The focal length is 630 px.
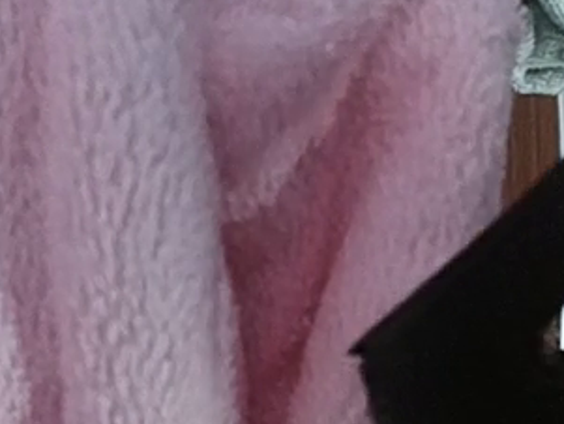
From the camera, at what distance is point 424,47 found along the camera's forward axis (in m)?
0.07

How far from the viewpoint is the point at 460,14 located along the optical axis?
66 mm

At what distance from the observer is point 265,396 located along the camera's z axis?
74 millimetres

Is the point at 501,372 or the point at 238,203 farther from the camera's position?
the point at 238,203

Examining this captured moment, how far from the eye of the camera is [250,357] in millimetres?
75

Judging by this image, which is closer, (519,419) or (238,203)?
(519,419)

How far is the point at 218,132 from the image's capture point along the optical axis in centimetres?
7.3

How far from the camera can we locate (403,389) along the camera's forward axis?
0.06 meters

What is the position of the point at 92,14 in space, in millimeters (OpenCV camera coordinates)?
(-21, -21, 64)

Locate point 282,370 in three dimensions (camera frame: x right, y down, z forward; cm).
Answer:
(0.0, 1.9, 7.4)

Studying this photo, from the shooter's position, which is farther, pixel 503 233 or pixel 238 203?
pixel 238 203

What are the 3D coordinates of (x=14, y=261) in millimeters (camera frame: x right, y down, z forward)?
(-29, 5, 63)

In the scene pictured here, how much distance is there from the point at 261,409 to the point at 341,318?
0.81 inches

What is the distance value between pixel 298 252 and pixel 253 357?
1.4 centimetres

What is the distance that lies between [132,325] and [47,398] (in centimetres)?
1.3

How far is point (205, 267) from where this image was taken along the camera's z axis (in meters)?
0.07

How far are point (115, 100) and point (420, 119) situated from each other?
0.104ft

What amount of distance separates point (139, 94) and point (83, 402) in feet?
0.11

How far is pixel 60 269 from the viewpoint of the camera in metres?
0.06

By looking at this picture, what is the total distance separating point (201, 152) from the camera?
2.74 inches
